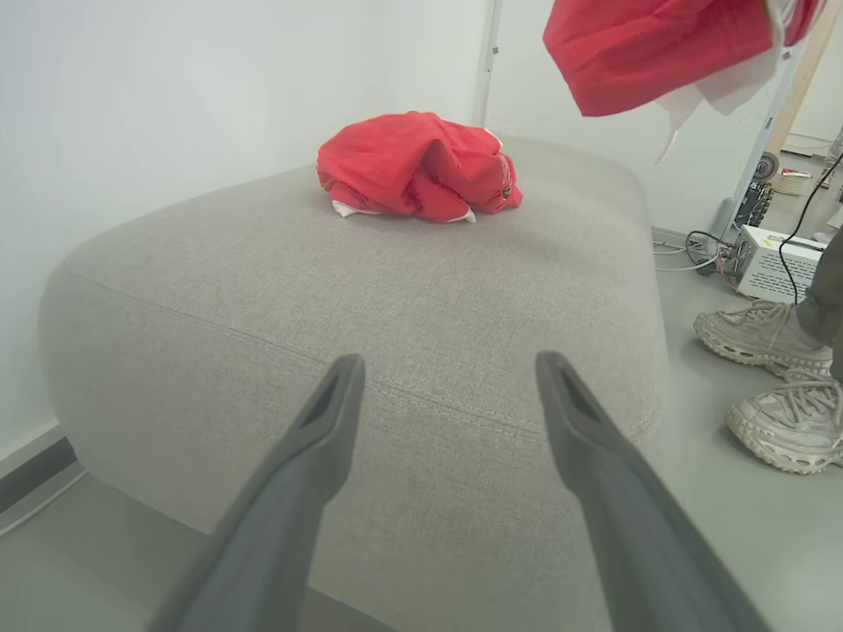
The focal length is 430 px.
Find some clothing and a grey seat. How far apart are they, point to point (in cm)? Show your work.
Clothing: at (411, 164), depth ≈ 38.3 cm
Grey seat: at (212, 300), depth ≈ 32.1 cm
Gap in the image plane ≈ 19.1 cm
Depth gap = 38.3 - 32.1 = 6.2 cm
Distance = √(gap in the image plane² + depth gap²) = √(19.1² + 6.2²) = 20.1 cm
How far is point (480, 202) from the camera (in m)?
0.442
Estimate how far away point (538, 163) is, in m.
0.740
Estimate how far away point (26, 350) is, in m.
0.491
